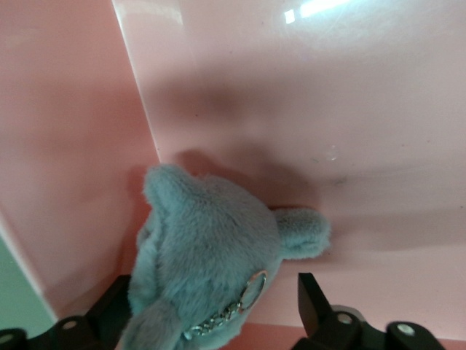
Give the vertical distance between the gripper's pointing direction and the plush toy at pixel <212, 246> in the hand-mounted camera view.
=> up 30 millimetres
